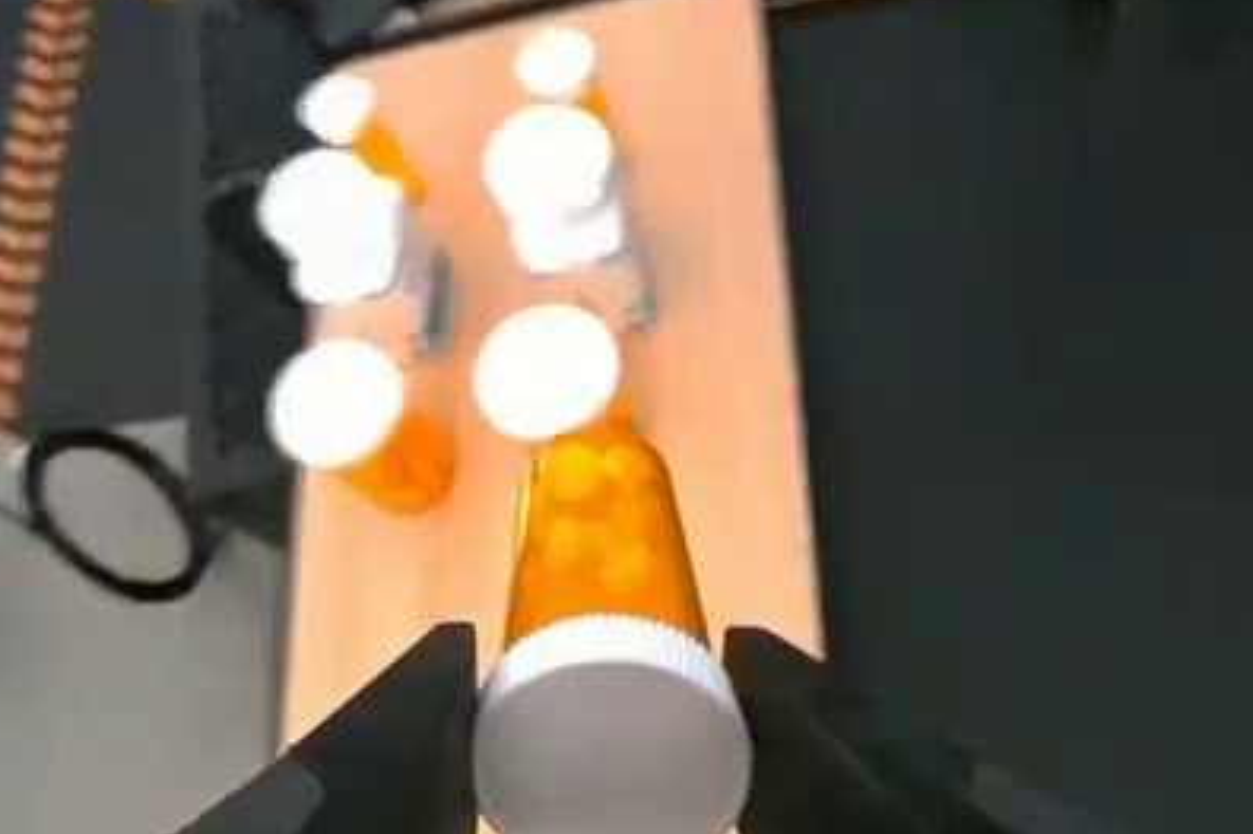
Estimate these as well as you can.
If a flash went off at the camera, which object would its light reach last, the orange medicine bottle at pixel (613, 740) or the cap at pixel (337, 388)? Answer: the cap
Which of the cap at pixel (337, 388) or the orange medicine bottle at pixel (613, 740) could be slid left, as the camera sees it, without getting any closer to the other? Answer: the cap
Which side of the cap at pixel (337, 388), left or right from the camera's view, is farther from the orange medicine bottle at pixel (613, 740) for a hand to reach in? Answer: left
